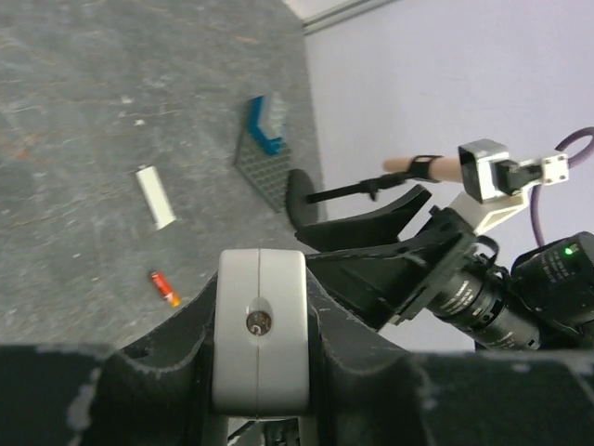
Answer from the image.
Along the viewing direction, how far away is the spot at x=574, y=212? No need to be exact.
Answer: Around 0.71 m.
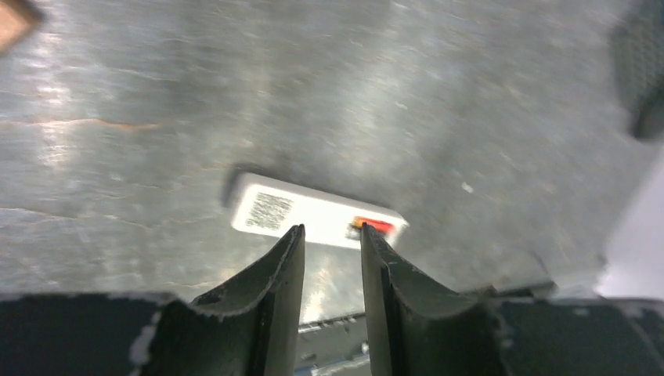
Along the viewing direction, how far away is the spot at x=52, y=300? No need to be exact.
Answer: Around 0.03 m.
